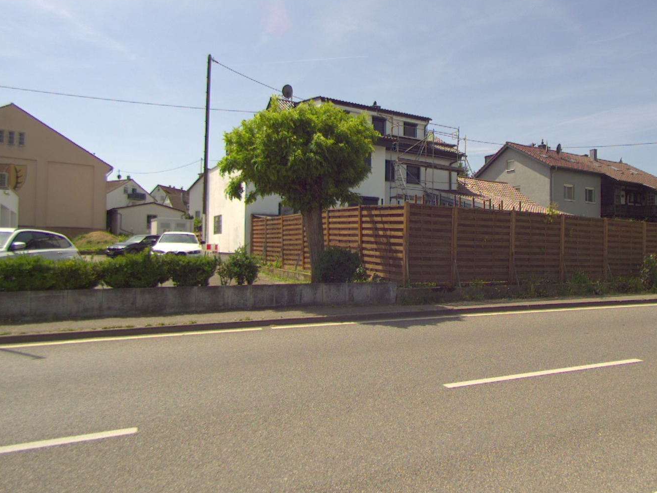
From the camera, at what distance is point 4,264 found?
331 inches

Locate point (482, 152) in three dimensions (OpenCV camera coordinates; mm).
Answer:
(14717, -8641, 45523)

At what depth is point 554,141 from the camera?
135 feet

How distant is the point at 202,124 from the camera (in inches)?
1073

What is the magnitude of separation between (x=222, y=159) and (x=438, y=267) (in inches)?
210

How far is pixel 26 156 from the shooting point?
48207mm

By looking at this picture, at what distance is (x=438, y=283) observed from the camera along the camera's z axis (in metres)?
11.0

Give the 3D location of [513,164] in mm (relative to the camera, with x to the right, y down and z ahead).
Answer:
(16060, -6788, 40955)

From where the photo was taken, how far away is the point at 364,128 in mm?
10653

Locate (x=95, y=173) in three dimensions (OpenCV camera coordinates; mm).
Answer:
(-22908, -6956, 50967)

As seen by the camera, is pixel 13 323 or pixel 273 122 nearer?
pixel 13 323

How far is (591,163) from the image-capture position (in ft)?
135

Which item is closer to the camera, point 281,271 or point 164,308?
point 164,308

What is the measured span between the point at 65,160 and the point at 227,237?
34564 millimetres

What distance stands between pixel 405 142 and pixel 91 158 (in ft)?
116

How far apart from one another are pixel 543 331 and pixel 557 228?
6.28 metres

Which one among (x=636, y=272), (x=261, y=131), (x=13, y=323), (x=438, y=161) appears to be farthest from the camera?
(x=438, y=161)

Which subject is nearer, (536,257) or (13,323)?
(13,323)

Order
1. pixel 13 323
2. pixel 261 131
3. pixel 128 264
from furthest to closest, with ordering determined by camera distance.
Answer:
1. pixel 261 131
2. pixel 128 264
3. pixel 13 323

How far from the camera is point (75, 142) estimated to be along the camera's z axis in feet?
164

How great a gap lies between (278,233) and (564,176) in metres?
30.5

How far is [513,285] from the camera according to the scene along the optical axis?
12021 millimetres

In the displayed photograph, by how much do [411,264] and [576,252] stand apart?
18.5 feet
